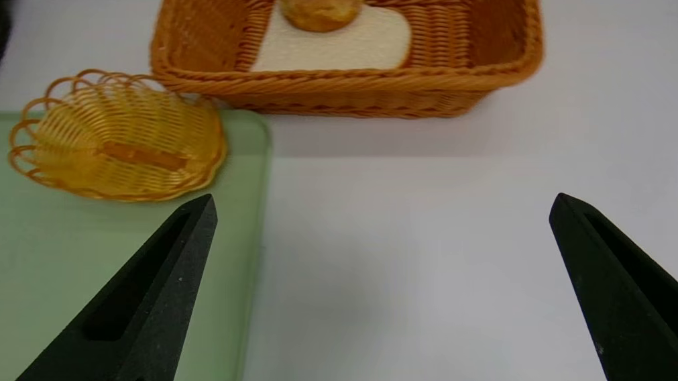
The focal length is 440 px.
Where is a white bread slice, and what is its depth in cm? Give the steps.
Pixel: (369, 45)
Opposite edges: (264, 37), (411, 34)
Span in pixels = √((411 - 264)² + (37 - 34)²) = 147 px
Real span ≈ 13.0 cm
Distance from the camera = focal length × real span / span in pixels = 440 × 13.0 / 147 = 38.9 cm
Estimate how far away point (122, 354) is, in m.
0.069
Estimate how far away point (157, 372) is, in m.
0.081
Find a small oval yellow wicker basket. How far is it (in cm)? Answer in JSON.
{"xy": [124, 142], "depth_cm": 39.1}
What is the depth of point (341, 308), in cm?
33.6
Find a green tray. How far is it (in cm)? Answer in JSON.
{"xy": [20, 251], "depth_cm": 37.5}
